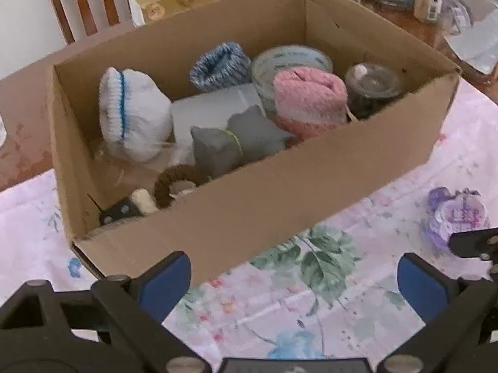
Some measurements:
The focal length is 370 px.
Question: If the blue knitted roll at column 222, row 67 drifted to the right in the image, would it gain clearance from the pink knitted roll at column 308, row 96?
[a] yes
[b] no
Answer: [b] no

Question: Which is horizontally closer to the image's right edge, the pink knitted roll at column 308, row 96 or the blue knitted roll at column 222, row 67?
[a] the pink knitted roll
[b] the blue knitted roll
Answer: [a] the pink knitted roll

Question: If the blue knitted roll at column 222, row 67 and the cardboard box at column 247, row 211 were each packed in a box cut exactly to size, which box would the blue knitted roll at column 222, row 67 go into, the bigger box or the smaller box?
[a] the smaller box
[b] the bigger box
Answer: [a] the smaller box

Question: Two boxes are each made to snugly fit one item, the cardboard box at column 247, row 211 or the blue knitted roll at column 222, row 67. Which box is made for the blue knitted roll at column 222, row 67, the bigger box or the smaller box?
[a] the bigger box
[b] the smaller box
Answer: [b] the smaller box

